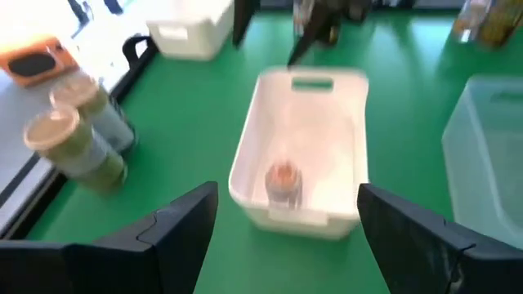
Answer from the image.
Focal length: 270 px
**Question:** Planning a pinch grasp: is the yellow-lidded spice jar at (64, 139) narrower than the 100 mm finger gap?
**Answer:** Yep

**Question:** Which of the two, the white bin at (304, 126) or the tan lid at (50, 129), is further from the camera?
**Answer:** The white bin

